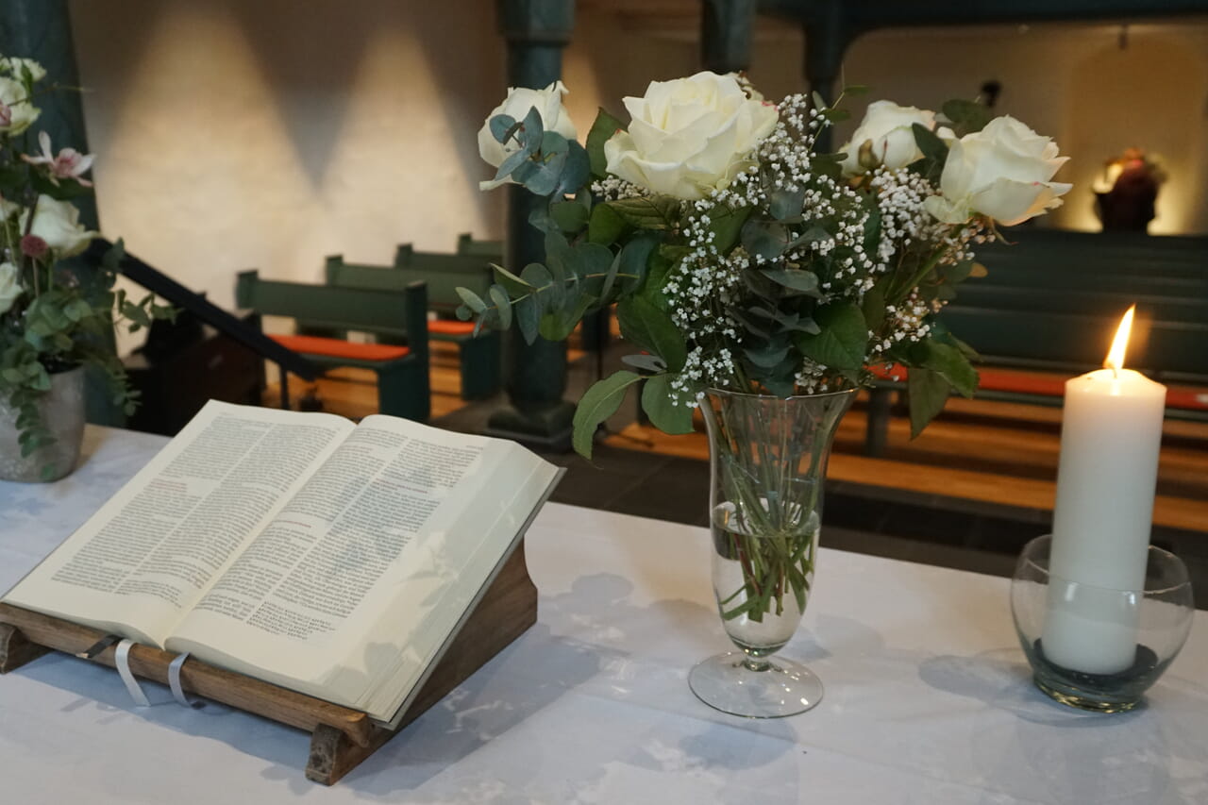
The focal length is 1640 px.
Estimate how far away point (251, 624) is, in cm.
118.3
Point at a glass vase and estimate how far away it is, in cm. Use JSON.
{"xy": [763, 543], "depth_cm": 116.8}
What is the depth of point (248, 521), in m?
1.290
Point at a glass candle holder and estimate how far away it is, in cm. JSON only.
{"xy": [1100, 628], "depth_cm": 116.9}
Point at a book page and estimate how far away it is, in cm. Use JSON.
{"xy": [360, 559], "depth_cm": 121.5}
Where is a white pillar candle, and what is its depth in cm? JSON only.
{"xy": [1103, 516], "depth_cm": 115.1}
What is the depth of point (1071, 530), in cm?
116.7
